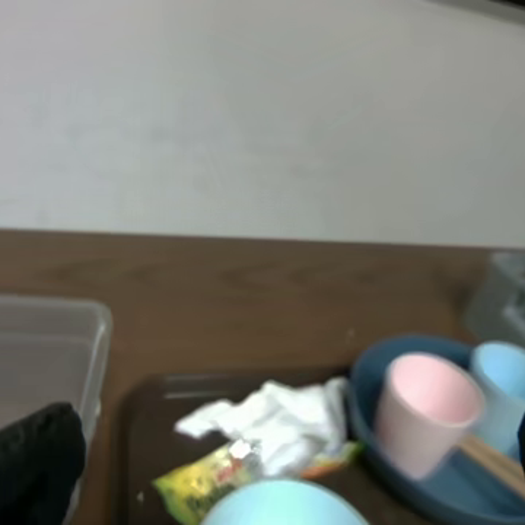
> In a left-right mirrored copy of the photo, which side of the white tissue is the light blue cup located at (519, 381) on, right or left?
left
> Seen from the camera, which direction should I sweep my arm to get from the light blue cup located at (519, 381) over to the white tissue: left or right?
left
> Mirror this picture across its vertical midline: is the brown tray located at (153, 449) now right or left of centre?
right
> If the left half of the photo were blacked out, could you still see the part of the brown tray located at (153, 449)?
no
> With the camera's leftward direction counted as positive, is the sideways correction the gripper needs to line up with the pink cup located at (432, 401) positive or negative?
negative
